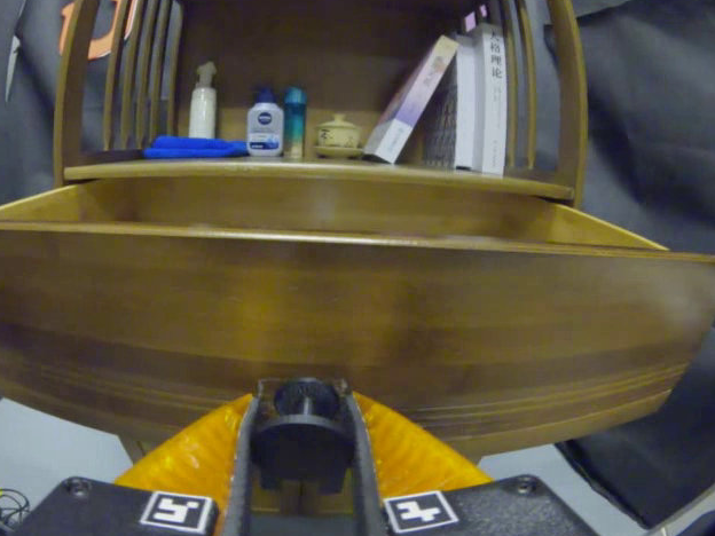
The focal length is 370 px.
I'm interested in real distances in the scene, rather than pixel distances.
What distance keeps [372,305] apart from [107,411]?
139mm

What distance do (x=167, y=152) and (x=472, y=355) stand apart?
1.650 ft

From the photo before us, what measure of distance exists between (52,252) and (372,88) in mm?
640

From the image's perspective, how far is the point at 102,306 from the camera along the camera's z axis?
0.392 ft

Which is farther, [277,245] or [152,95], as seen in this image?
[152,95]

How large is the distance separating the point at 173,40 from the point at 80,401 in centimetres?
67.8

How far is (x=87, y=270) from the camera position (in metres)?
0.114

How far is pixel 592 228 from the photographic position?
281mm

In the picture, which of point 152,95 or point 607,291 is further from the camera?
point 152,95

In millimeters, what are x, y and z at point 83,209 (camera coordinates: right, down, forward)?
(-267, -65, 285)

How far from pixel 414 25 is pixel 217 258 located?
716mm

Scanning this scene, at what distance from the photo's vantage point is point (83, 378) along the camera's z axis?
12.8 centimetres

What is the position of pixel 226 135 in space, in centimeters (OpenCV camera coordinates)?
(-23.5, -27.9, 60.5)

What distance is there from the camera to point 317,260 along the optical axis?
12.5cm

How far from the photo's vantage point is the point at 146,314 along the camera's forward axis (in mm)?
123

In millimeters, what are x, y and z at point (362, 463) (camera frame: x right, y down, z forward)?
(3, 63, 90)

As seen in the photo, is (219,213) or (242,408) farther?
(219,213)

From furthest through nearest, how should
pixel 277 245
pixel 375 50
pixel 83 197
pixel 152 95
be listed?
pixel 375 50
pixel 152 95
pixel 83 197
pixel 277 245

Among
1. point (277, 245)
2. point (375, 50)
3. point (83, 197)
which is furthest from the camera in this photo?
point (375, 50)

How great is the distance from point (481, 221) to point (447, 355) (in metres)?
0.300

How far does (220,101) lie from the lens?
1.887 feet

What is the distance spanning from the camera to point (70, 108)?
0.259 meters

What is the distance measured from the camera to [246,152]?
1.894ft
